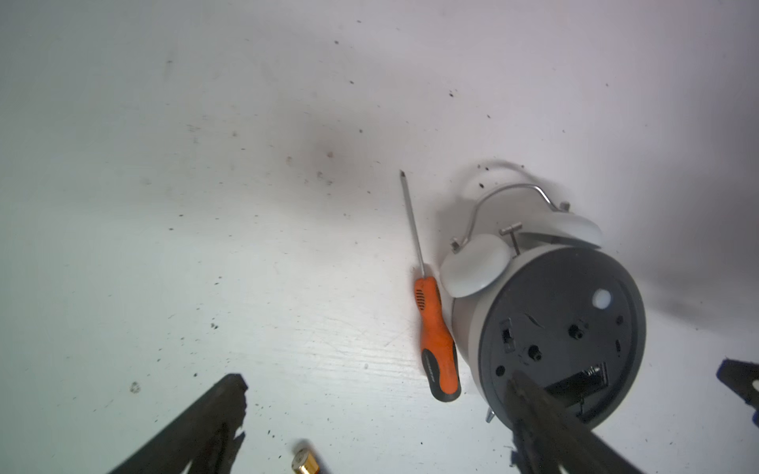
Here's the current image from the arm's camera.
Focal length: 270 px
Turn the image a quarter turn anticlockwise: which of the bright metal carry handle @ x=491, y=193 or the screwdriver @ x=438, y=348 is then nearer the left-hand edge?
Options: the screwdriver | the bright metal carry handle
the bright metal carry handle
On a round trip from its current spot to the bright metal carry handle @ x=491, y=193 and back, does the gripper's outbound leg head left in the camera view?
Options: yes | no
no
